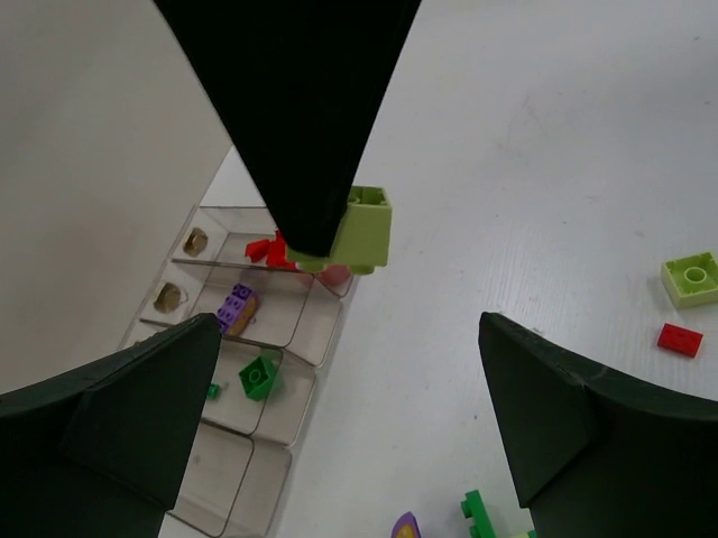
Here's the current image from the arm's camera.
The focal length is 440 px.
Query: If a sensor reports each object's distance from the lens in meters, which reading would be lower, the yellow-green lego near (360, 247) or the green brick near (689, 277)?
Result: the yellow-green lego
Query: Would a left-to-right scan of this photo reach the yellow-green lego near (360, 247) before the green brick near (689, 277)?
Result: yes
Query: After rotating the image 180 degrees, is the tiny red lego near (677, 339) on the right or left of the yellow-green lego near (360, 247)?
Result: left
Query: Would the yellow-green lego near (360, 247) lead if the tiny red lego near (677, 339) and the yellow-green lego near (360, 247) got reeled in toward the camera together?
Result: yes
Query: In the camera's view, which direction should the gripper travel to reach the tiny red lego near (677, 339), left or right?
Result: right
